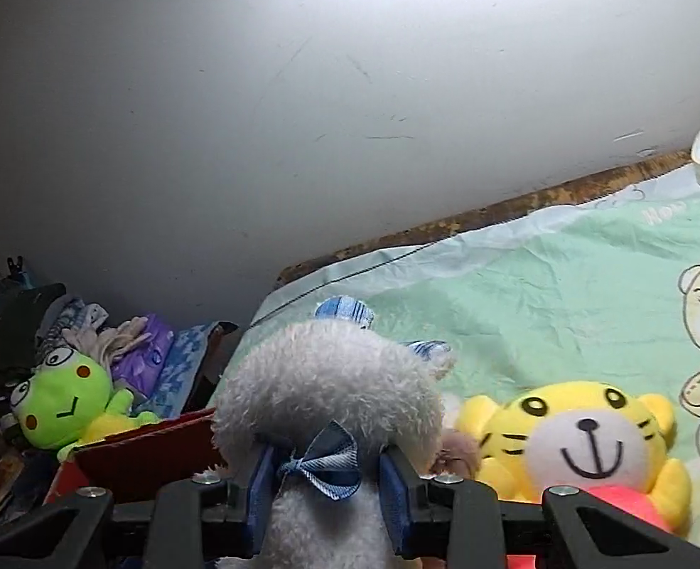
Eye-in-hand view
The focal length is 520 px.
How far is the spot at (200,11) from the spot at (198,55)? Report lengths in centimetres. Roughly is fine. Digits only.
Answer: 6
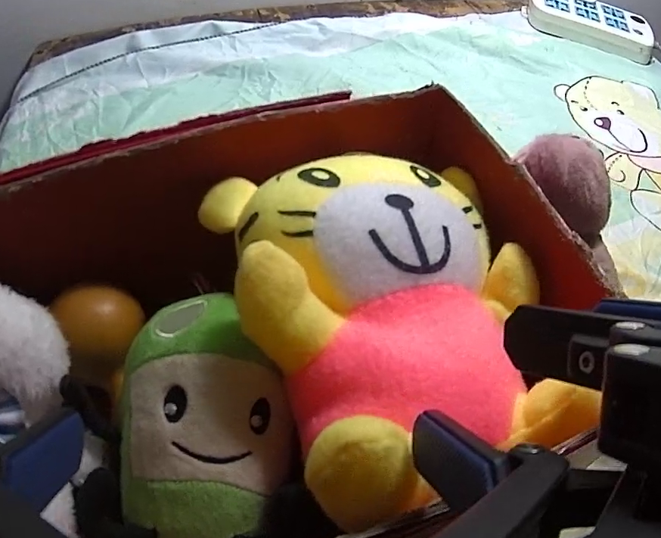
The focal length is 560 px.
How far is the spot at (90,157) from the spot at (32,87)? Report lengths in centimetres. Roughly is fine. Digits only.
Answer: 35
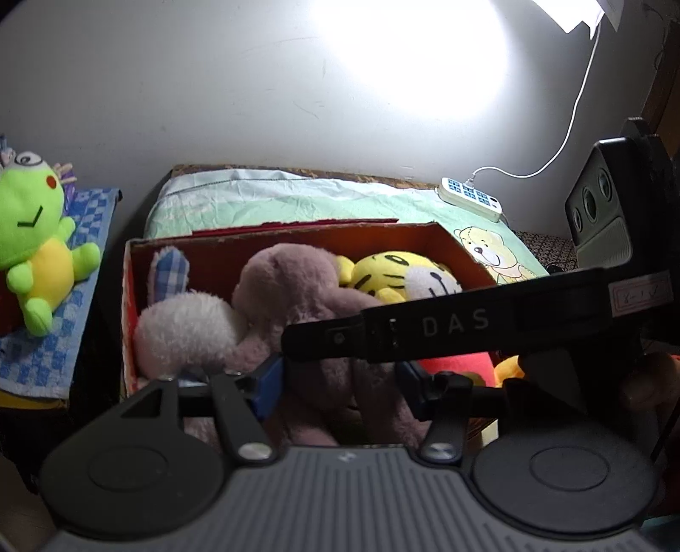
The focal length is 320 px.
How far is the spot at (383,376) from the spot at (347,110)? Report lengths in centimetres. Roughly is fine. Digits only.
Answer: 60
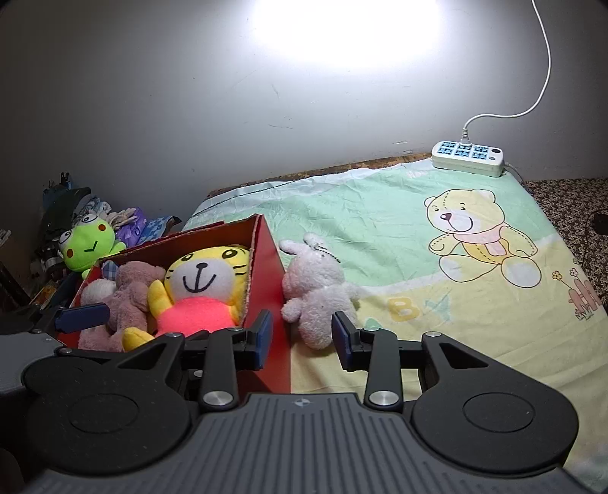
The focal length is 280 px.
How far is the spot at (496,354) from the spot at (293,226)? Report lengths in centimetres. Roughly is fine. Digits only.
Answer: 40
